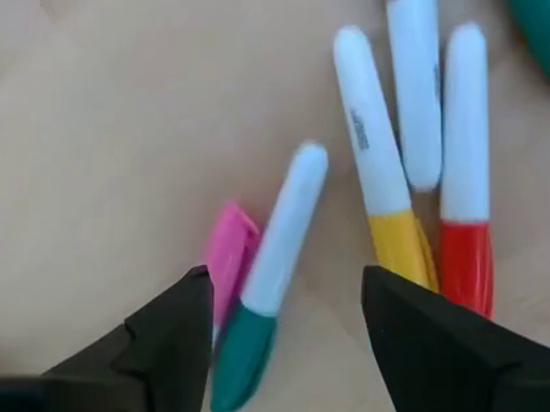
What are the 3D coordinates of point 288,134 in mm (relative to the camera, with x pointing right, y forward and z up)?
(4, 133, 22)

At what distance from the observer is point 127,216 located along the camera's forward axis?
140 millimetres

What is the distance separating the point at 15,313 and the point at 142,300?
48 millimetres

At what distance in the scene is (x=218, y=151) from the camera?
135 mm

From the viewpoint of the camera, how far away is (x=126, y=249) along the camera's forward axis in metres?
0.142

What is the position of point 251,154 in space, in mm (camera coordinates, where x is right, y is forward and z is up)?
(-8, 134, 16)

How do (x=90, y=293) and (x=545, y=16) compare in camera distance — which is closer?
(x=545, y=16)

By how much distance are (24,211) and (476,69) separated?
147 millimetres

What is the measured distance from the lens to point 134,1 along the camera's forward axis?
128 millimetres

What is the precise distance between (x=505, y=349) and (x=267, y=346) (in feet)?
0.268

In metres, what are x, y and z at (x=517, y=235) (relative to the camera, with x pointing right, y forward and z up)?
(0.074, 0.137, -0.009)

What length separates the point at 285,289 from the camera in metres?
0.131

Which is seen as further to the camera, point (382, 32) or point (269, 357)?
point (269, 357)

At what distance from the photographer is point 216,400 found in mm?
138

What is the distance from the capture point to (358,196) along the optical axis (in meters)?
0.136

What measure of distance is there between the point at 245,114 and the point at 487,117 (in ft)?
0.223

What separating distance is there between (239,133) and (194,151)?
1.6cm

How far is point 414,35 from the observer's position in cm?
11.7

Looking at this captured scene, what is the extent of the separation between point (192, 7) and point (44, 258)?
9.7 cm

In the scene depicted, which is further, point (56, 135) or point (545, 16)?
point (56, 135)

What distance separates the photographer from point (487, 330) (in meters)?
0.073
